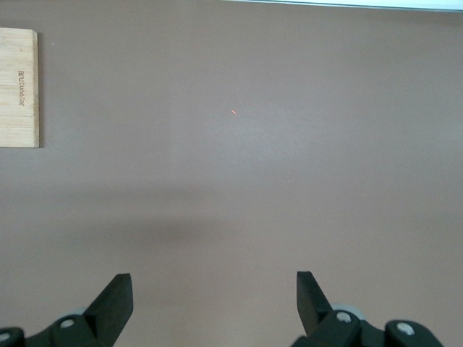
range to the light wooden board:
56.2 cm
